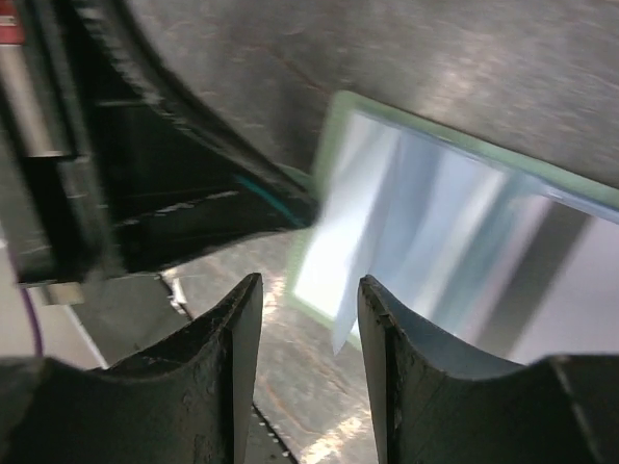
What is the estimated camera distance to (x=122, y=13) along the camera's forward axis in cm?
11.0

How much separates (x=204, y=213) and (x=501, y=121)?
112mm

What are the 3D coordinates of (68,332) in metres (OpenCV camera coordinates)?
(-0.212, 0.088, 0.356)

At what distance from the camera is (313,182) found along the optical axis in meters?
0.186

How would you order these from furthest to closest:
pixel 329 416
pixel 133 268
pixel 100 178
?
pixel 329 416, pixel 133 268, pixel 100 178

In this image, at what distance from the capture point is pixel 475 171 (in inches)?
5.75

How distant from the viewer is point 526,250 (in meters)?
0.142

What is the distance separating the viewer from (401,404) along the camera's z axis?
74 millimetres

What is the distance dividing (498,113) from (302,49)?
8.6cm

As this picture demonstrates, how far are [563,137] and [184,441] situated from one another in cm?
13.6

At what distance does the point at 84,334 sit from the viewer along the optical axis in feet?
1.110

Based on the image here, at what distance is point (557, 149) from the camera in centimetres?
13.1

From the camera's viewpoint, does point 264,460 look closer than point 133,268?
No

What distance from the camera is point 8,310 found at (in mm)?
420

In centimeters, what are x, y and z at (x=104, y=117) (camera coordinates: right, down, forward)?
(-6.1, -3.4, 12.2)

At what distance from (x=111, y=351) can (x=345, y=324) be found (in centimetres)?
21.9

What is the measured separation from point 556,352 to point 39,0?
18.4 cm

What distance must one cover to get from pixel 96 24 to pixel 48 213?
0.181ft

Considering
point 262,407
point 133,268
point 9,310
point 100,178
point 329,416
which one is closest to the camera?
point 100,178

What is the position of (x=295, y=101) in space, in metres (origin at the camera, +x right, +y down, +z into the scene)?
(-0.006, -0.058, 0.182)

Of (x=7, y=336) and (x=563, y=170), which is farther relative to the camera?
(x=7, y=336)

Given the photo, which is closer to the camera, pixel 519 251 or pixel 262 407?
pixel 519 251

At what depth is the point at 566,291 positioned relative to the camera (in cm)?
13.7
